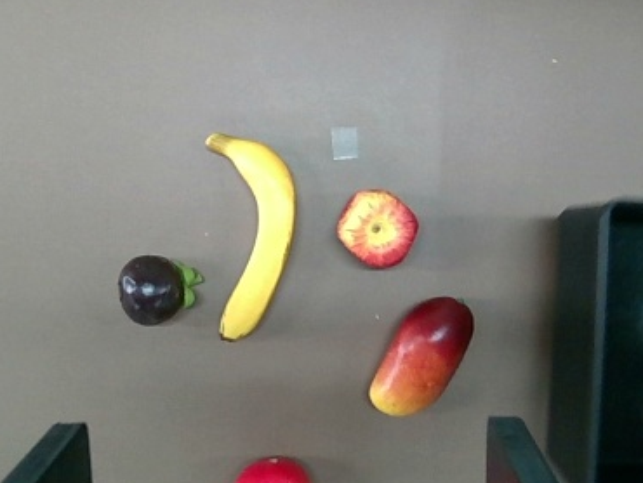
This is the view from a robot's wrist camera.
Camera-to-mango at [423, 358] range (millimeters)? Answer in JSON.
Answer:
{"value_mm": 601}
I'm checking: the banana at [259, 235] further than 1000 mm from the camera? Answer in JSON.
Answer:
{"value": false}
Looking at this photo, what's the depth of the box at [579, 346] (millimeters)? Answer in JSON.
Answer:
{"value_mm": 577}
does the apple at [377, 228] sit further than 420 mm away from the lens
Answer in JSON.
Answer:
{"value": true}
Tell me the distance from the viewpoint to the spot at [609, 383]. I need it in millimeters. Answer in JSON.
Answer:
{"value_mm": 655}
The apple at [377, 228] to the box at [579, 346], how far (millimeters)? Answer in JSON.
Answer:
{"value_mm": 199}
